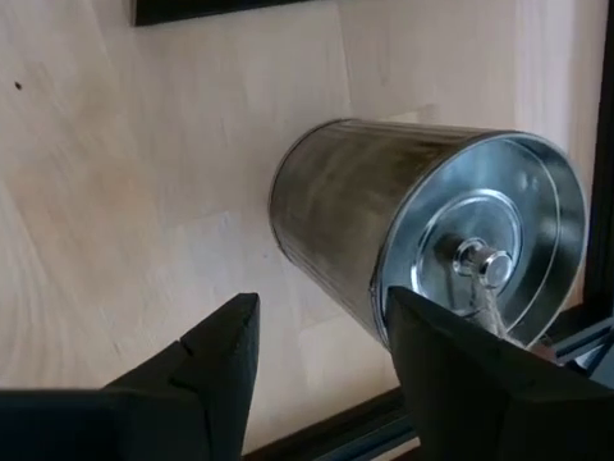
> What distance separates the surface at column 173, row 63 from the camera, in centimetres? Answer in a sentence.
The camera is separated from the surface at column 173, row 63 by 15.7 centimetres.
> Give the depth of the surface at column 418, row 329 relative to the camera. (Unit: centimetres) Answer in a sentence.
Looking through the camera, the surface at column 418, row 329 is about 8.6 centimetres away.
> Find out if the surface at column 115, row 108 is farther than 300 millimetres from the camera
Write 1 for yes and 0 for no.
0
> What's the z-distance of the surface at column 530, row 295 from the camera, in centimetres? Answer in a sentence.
From the viewpoint of this photo, the surface at column 530, row 295 is 14.9 centimetres away.
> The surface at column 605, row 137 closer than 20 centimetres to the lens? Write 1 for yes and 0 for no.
0
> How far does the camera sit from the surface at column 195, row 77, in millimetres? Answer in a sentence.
In this image, the depth of the surface at column 195, row 77 is roughly 162 millimetres.
